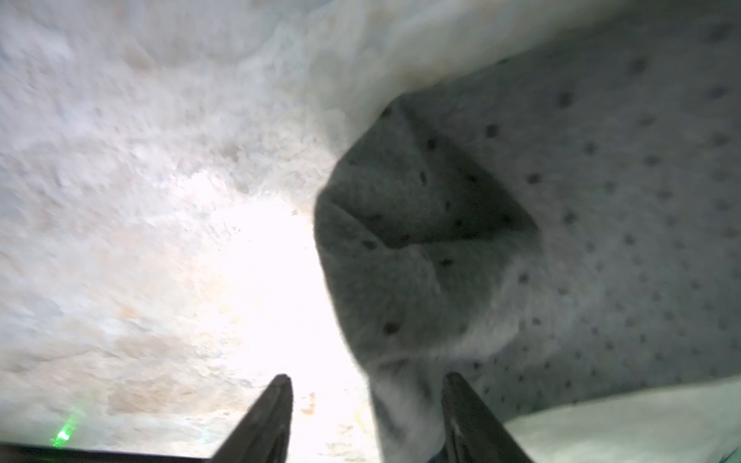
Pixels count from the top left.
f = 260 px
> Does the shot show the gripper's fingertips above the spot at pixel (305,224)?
No.
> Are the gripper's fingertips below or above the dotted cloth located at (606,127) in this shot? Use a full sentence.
In the shot, the gripper's fingertips are below the dotted cloth located at (606,127).
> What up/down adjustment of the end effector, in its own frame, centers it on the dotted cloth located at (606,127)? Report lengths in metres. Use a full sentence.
For the arm to point straight at the dotted cloth located at (606,127), its up/down shift in gripper coordinates is 0.077 metres up.
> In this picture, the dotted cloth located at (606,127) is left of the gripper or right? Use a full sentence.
With the gripper as reference, the dotted cloth located at (606,127) sits to the right.
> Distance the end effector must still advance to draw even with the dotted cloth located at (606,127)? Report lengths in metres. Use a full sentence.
The along-axis distance from the fingertips to the dotted cloth located at (606,127) works out to 0.048 metres.
